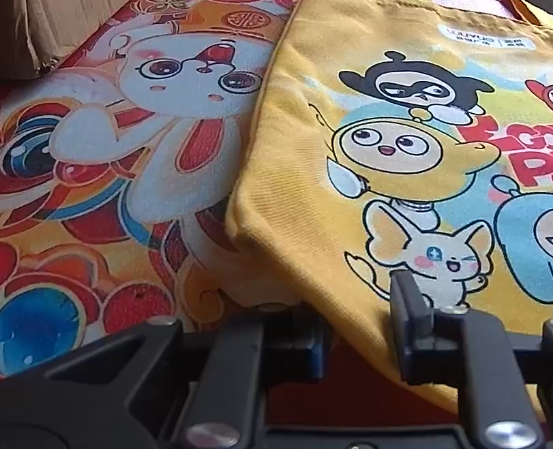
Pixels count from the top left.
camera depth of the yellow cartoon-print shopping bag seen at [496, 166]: 25.0cm
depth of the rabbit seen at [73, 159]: 23.1cm
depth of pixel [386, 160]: 24.5cm
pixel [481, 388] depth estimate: 7.0cm
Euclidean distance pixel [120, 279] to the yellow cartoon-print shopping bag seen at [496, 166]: 19.2cm
